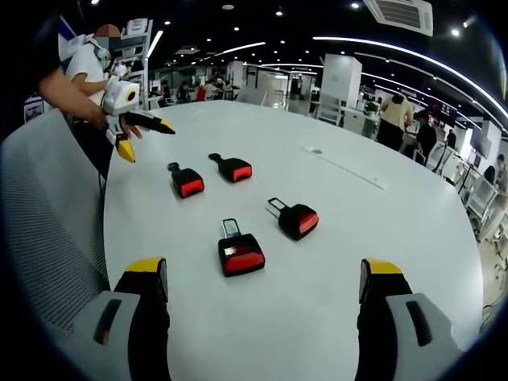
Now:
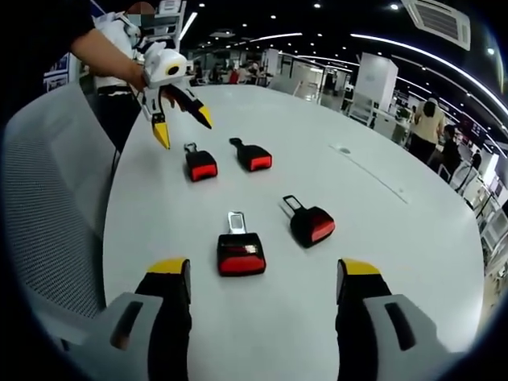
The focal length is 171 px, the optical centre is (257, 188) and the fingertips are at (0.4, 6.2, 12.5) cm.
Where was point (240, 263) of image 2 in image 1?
[242, 261]
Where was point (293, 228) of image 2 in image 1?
[281, 225]
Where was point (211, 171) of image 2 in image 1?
[198, 187]
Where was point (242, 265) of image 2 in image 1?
[244, 263]
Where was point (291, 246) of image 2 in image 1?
[282, 240]
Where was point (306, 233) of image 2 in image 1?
[294, 228]
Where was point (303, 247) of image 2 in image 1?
[294, 240]
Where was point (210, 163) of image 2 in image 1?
[196, 179]
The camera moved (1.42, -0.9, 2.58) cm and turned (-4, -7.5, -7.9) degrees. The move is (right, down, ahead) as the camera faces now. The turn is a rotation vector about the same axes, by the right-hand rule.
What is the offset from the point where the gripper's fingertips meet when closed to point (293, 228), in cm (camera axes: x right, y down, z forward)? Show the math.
Match in image 1: (281, 225)
Lens distortion: small
With the camera's turn undone = (281, 225) rotated by (4, 7.5, 7.9) degrees = (299, 218)
Parallax in y = 218 - 228 = -10 px
Pixels from centre = 218 - 188 = 30 px
Depth = (focal length * move down - pixels from centre * move ahead) / parallax = (171 * (-0.9) - 30 * 2.58) / (-10) = (-153.9 - 77.4) / (-10) = -231.3 / (-10) = 23.1 cm
Right of the camera ≈ 5.0 cm
Down from the camera ≈ 5.5 cm
Offset = (right, down, depth) - fingertips = (5.0, 5.5, 23.1) - (0.4, 6.2, 12.5) = (4.6, -0.7, 10.6) cm
Between the fingers? no
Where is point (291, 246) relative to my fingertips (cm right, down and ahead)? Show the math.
Match in image 1: (282, 240)
Lens distortion: small
With the camera's turn undone = (282, 240) rotated by (4, 7.5, 7.9) degrees = (298, 233)
Parallax in y = 233 - 246 = -13 px
Pixels from centre = 233 - 188 = 45 px
Depth = (focal length * move down - pixels from centre * move ahead) / parallax = (171 * (-0.9) - 45 * 2.58) / (-13) = (-153.9 - 116.1) / (-13) = -270 / (-13) = 20.8 cm
Right of the camera ≈ 4.3 cm
Down from the camera ≈ 7.4 cm
Offset = (right, down, depth) - fingertips = (4.3, 7.4, 20.8) - (0.4, 6.2, 12.5) = (3.9, 1.2, 8.3) cm
Between the fingers? no
